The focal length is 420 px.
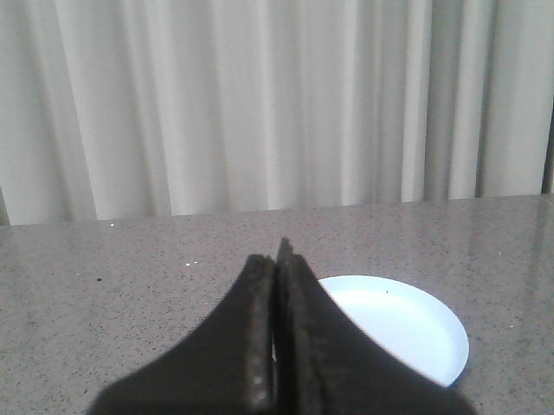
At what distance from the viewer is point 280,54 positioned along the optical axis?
0.679 m

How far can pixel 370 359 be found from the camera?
0.069 meters

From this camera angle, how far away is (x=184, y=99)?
69.6 centimetres

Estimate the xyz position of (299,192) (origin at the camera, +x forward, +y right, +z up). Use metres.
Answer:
(0.761, 0.040, -0.007)

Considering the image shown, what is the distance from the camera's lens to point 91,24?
661mm

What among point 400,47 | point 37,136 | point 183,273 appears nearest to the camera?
point 183,273

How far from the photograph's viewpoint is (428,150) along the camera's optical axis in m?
0.736

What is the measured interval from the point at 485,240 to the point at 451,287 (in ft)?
0.453

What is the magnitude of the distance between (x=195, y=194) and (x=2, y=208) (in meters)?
0.344

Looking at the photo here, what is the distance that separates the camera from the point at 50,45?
2.243 ft

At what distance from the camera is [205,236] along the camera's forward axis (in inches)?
26.27

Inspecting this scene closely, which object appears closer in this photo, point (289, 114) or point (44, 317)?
point (44, 317)

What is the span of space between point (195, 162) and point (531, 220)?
0.539m

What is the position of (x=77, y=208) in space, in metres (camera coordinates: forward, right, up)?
(0.782, -0.366, -0.038)

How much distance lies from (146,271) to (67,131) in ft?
1.044

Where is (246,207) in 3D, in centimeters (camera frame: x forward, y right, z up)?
(77.3, -5.7, -3.4)

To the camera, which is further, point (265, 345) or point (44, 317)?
point (44, 317)

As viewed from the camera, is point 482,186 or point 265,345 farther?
point 482,186

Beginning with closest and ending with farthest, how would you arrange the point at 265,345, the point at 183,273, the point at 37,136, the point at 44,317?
the point at 265,345 < the point at 44,317 < the point at 183,273 < the point at 37,136

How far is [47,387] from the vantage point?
1.265ft

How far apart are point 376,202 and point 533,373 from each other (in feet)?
1.401

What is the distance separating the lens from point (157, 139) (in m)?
0.733
